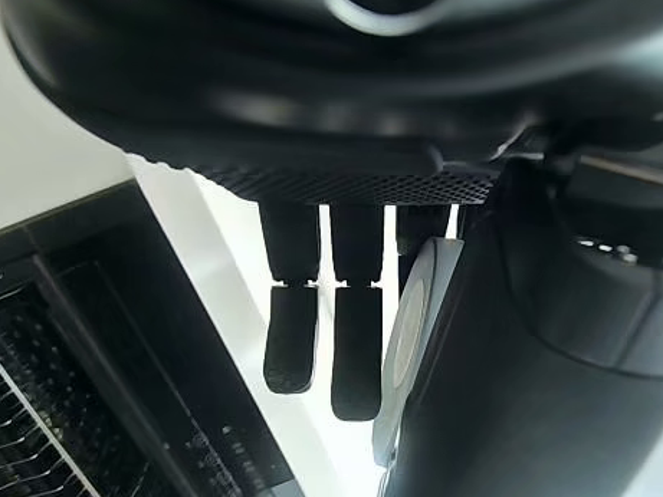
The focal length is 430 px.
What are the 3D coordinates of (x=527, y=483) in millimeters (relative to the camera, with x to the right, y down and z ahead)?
(30, 36, 61)

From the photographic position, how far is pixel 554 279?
0.173ft

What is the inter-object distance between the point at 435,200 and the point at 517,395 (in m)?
0.052

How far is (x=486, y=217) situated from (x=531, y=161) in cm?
1.0

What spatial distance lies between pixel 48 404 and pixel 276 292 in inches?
17.64

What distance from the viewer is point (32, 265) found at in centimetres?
43.3

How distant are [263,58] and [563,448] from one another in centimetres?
6.5

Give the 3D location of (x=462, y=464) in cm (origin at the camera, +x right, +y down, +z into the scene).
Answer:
(2.1, 3.5, 6.5)

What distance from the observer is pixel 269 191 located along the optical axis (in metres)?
0.097

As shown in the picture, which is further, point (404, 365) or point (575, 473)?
point (404, 365)

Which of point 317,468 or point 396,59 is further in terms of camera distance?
point 317,468

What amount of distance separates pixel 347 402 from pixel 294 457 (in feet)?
1.166

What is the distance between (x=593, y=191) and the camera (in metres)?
0.053

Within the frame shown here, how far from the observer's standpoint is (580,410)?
0.179 ft

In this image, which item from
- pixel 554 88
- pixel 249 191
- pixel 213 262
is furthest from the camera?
pixel 213 262

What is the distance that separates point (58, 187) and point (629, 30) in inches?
18.07

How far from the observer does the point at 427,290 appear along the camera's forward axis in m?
0.091

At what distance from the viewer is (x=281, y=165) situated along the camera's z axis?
0.212 feet

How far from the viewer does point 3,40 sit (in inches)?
15.36

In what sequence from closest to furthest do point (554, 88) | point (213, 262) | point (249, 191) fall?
point (554, 88), point (249, 191), point (213, 262)

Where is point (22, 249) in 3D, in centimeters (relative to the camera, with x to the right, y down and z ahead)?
(-26.8, 0.3, 43.1)

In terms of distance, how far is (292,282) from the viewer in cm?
15.4
